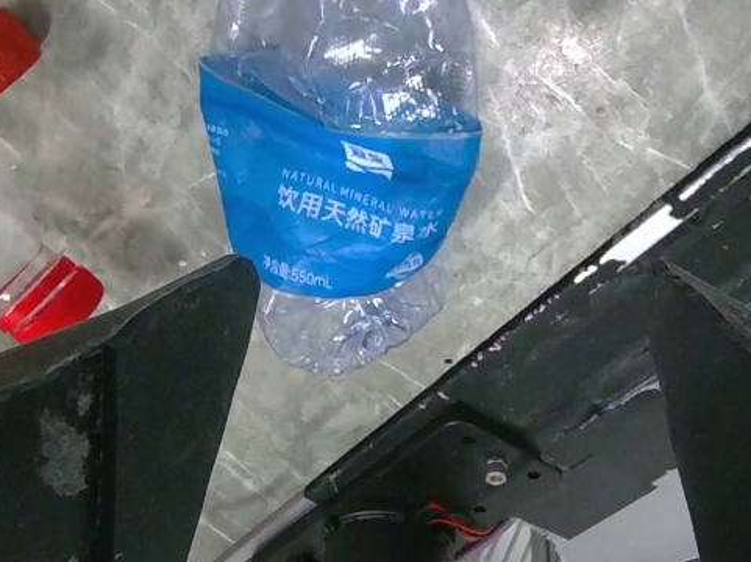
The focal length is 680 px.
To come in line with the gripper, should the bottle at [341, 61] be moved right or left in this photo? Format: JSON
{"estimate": "right"}

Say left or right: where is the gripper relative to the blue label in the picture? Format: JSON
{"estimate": "right"}

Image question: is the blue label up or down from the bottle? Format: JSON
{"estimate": "down"}

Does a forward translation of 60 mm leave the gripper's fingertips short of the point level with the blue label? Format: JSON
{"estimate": false}

